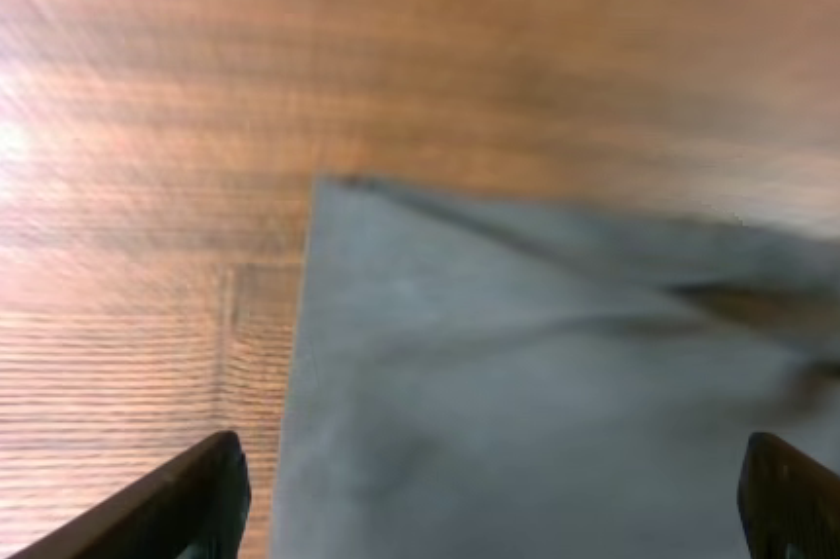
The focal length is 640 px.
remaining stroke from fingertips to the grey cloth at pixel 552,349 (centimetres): 8.5
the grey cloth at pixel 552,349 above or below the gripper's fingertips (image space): above
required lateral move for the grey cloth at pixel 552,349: right
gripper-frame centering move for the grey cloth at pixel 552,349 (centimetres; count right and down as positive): (1.6, 4.0)
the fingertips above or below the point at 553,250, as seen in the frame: below
